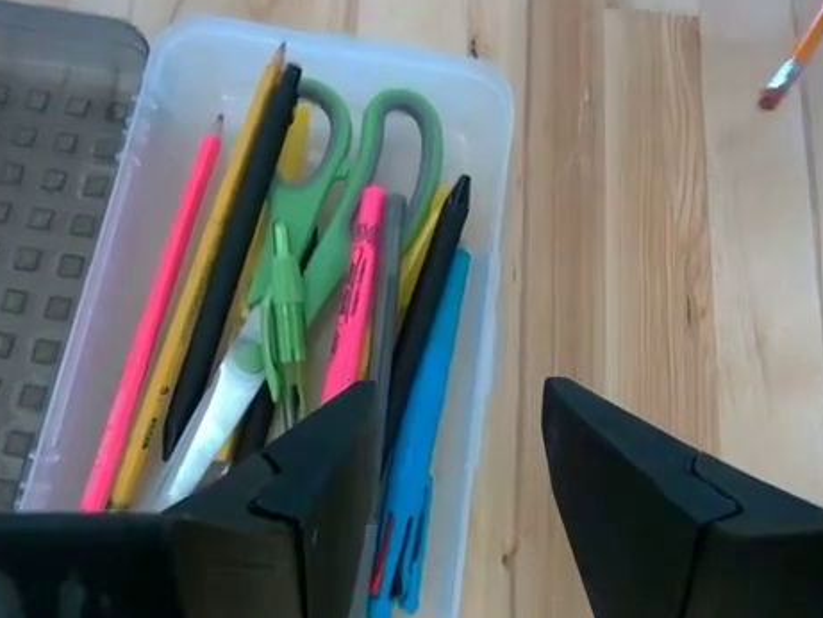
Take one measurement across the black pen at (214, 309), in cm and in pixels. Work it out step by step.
True size: about 14.8 cm
Edge pixels: (166, 459), (293, 65)
Apparent size = sqrt((293 - 166)^2 + (459 - 65)^2) = 414 px
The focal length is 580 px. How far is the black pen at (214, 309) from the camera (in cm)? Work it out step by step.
Depth = focal length * true size / apparent size = 580 * 14.8 / 414 = 20.7 cm
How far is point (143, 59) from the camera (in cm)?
23.4
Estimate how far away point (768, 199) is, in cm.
24.2
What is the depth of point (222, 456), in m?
0.205
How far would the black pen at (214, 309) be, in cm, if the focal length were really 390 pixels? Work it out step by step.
Depth = focal length * true size / apparent size = 390 * 14.8 / 414 = 13.9 cm
